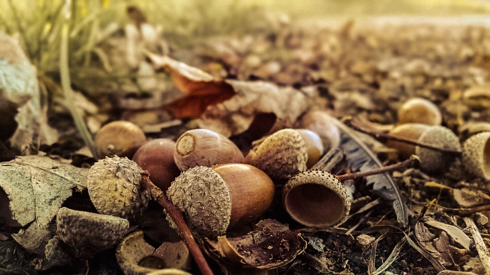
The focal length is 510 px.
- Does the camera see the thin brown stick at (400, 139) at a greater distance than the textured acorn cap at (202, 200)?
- Yes.
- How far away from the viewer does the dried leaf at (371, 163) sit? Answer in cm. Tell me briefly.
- About 17.3 cm from the camera.
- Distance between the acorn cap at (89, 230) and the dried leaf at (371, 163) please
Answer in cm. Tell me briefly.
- About 9.5 cm apart.
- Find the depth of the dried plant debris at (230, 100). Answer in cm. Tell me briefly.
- Looks like 18.5 cm.
